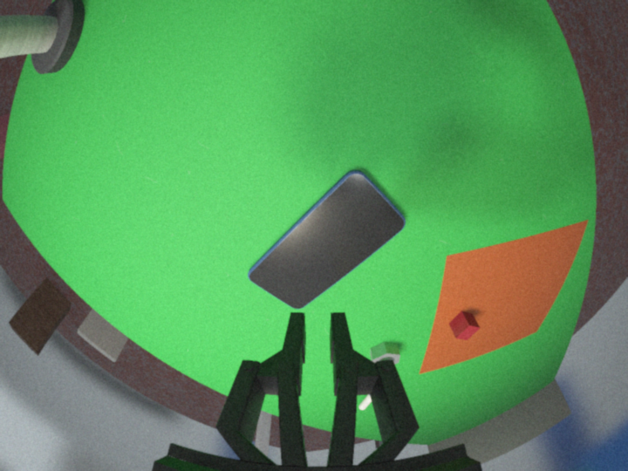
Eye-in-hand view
What depth does the camera see the spot at (262,186) at? Give it in inches. Leave out the unit.
7.7
What depth does the camera see the phone near (328,241) at? Give it in inches. Leave out the unit.
8.4
What depth does the camera see the marker near (365,402) at? Give it in inches. Leave out the unit.
15.7
What depth does the camera see the nut near (385,351) at? Give it in inches. Leave out the unit.
11.4
What depth does the camera see the spot at (544,310) at? Give it in inches. Leave out the unit.
11.9
